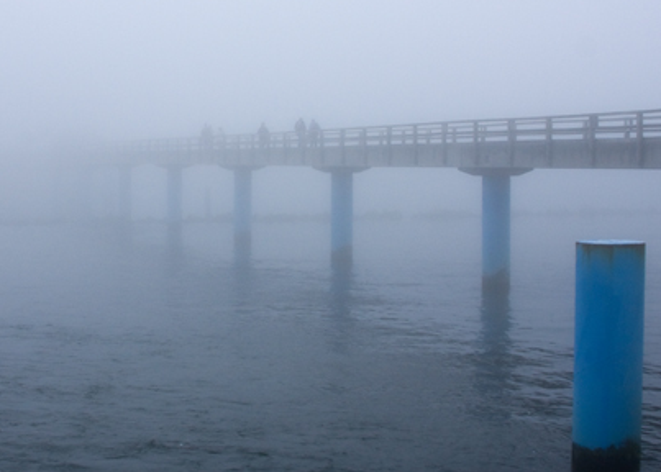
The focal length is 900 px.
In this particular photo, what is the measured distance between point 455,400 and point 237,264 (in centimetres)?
2468

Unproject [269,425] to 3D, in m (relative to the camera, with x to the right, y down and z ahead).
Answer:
(-0.95, 2.95, 14.15)

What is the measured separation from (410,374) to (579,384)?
22.4ft

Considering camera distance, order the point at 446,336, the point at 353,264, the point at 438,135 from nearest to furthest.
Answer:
the point at 446,336 < the point at 438,135 < the point at 353,264

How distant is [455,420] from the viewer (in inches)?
580

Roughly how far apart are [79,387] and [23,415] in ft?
6.81

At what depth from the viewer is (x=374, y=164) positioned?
35654mm

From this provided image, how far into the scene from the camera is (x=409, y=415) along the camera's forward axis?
49.2 ft

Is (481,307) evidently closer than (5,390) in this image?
No

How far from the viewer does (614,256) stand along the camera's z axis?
10.9m

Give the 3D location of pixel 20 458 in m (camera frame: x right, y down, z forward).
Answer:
(-4.30, 3.09, 12.35)

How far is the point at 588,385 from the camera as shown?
445 inches

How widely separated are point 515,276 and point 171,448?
25081 mm

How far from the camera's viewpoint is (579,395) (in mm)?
11464

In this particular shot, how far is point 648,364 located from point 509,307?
7962 millimetres

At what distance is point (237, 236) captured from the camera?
48.9 meters

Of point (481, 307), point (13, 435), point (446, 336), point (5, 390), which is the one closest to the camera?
point (13, 435)

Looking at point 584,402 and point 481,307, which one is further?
point 481,307

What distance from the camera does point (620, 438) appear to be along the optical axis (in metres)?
11.4

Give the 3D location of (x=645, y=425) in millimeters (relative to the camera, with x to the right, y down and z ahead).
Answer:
(4863, 2926, 14627)

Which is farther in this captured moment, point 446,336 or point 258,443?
point 446,336

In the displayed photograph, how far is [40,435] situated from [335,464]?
4.57 metres

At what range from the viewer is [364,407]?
15468 mm
